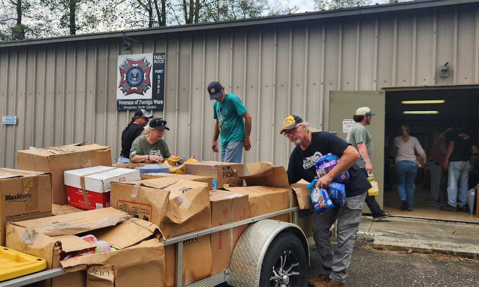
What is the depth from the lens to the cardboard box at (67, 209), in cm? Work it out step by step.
Opposite edges: (51, 210), (83, 210)
Actual span across the view ≈ 23.2 cm
Apparent span = 83 - 51 = 32 px
Focal length ≈ 340 px
Depth = focal length · actual span / apparent span = 340 · 23.2 / 32 = 246.5 cm
